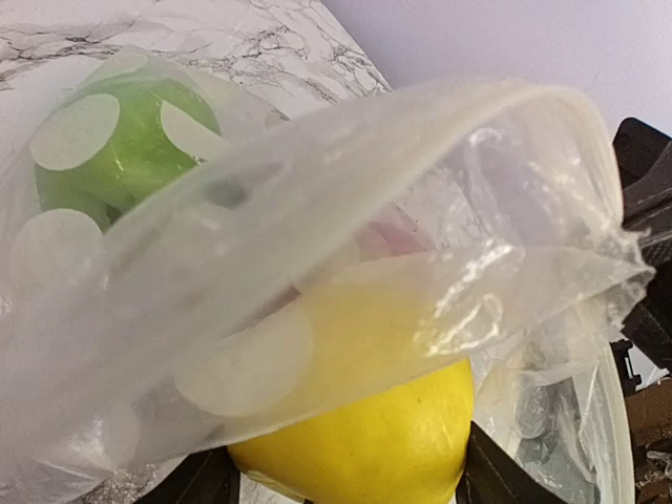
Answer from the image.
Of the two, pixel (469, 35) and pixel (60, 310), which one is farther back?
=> pixel (469, 35)
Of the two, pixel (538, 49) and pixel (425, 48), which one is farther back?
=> pixel (425, 48)
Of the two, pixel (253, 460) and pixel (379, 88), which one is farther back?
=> pixel (379, 88)
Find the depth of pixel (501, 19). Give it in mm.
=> 406 millimeters
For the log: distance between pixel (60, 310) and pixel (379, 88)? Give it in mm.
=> 461 millimeters
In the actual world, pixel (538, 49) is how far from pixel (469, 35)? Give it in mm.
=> 106 millimeters
